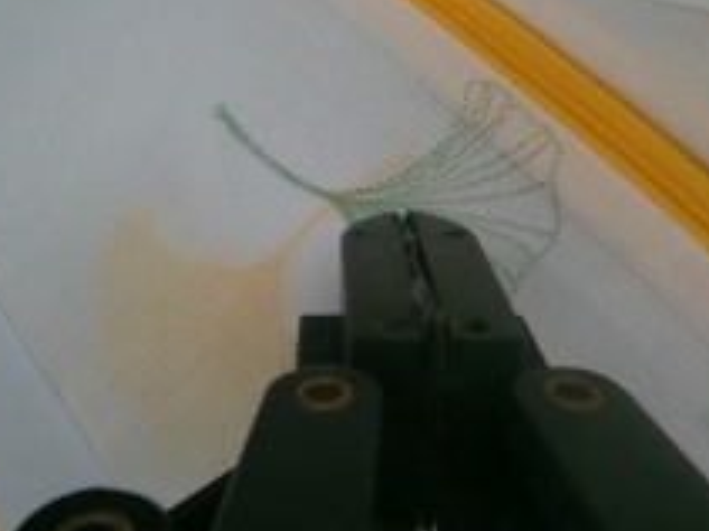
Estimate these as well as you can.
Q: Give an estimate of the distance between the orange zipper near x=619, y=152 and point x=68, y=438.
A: That's roughly 9.8 cm.
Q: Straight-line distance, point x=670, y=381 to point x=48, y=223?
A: 10.4 cm or so.
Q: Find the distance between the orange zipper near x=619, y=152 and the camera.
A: About 11.4 cm.
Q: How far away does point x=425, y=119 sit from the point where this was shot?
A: 12.2 cm.
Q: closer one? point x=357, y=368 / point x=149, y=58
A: Point x=357, y=368 is closest.
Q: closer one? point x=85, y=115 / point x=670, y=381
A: Point x=670, y=381 is nearer.
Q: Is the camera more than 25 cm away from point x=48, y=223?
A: No
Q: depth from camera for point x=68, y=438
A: Close to 11.5 cm.
